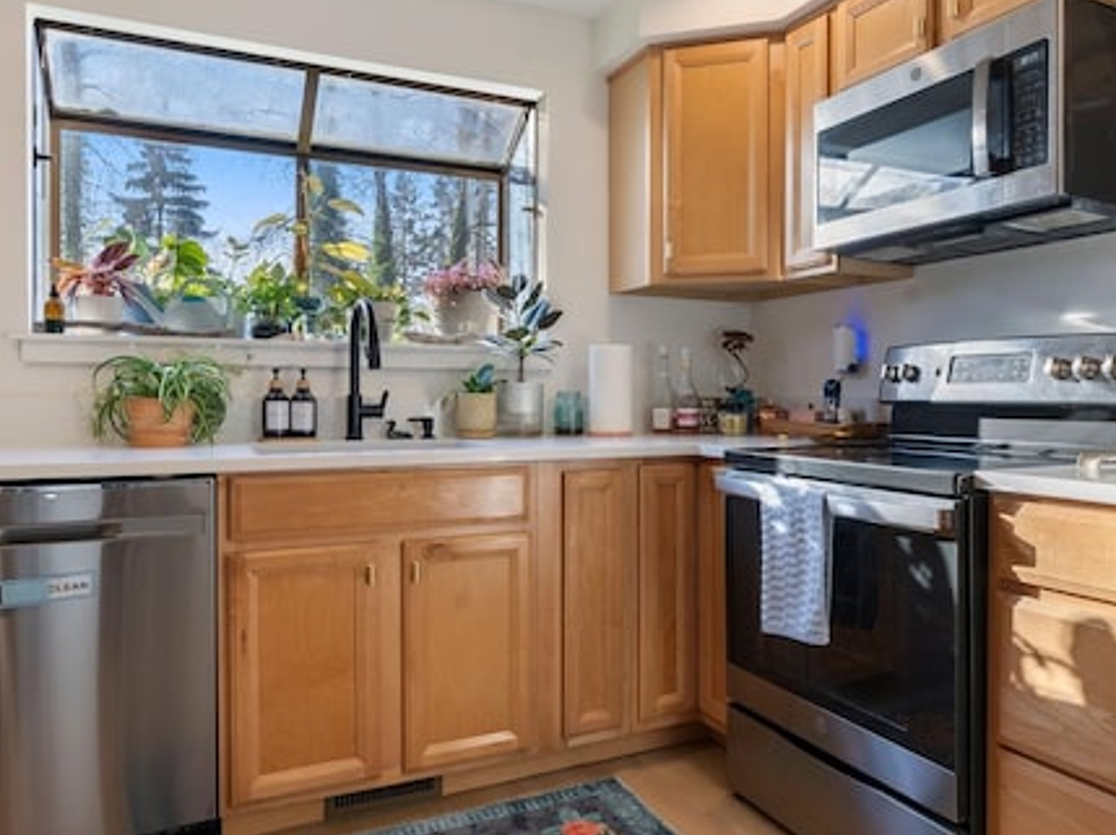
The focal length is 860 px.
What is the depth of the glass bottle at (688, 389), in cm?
308.6
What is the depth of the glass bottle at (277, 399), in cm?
243.2
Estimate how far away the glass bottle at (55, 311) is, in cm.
234.0
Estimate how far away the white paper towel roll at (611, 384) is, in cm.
280.5
